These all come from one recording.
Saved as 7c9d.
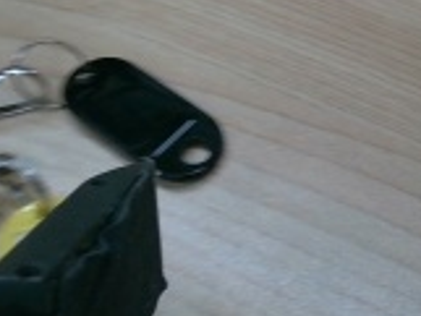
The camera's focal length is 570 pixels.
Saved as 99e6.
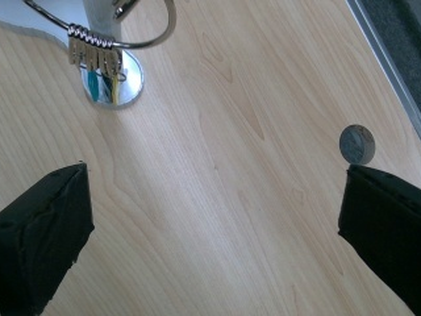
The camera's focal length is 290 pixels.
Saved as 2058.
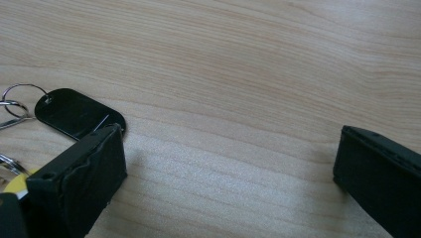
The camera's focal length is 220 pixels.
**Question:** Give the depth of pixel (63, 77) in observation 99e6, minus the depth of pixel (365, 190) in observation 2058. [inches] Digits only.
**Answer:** 7.7

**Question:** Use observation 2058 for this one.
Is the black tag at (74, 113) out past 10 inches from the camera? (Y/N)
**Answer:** N

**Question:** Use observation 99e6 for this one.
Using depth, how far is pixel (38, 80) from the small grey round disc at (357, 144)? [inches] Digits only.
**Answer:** 14.1

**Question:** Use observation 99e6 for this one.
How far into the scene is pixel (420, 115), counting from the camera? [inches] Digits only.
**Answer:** 44.5

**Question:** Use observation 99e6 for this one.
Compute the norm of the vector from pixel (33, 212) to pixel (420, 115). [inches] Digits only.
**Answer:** 53.7

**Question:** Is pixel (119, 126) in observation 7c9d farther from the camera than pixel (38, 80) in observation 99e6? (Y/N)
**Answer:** N

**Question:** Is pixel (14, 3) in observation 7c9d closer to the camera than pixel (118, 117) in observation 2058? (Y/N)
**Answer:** N

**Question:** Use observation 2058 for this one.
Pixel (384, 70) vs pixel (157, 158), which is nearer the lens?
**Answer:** pixel (157, 158)

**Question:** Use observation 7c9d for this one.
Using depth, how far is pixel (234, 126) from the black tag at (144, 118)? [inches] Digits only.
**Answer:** 0.9

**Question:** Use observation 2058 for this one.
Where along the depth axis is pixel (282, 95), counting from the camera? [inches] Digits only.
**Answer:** 4.5

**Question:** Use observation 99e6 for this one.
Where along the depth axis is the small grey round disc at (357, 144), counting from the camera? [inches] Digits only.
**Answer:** 14.1

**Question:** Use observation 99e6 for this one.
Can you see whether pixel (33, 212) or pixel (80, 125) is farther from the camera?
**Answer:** pixel (80, 125)

